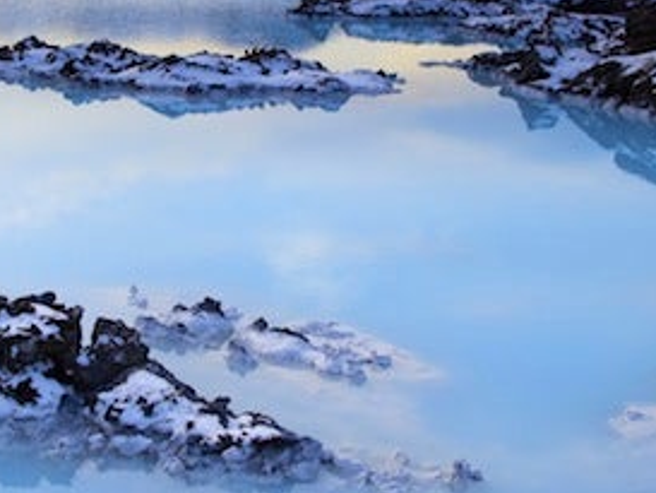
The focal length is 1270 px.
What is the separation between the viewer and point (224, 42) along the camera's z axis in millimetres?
24816

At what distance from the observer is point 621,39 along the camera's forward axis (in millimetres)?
21013

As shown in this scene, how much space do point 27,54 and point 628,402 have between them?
14581 millimetres

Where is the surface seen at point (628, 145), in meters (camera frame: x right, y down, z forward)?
(3.50, -1.19, 15.22)

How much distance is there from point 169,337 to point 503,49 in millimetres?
18685

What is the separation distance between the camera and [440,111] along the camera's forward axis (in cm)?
1705

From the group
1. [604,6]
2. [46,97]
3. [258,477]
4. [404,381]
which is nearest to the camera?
[258,477]

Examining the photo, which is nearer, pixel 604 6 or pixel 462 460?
pixel 462 460

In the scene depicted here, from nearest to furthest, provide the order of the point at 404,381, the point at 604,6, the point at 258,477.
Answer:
1. the point at 258,477
2. the point at 404,381
3. the point at 604,6

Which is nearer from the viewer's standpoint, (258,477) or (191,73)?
(258,477)

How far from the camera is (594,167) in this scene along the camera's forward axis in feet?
45.3

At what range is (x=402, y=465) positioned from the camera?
19.7 feet

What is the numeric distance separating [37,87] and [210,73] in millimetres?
2515

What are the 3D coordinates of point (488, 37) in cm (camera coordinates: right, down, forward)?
(344, -449, 2750)

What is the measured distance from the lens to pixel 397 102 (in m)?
17.7

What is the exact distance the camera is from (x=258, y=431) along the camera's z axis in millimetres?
5940

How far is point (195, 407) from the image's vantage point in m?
6.17

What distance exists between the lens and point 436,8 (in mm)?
32341

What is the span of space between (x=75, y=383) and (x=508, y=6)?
27389mm

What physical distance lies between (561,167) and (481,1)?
2007 cm

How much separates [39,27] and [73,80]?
878cm

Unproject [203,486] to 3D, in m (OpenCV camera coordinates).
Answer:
(-0.57, 1.09, 5.75)
